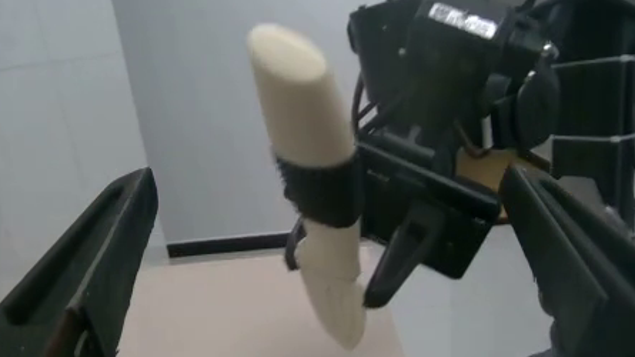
> Tell me the distance from the viewpoint to the dark skirting strip at (220, 243). A rough figure will do.
About 1995 mm.
> Give me the depth of the spot at (43, 142). A rough figure will do.
About 846 mm.
> distance camera the spot at (17, 103)
A rough figure will do.
About 779 mm.
> Depth reading at the spot at (595, 153)? A rough figure will do.
About 378 mm.
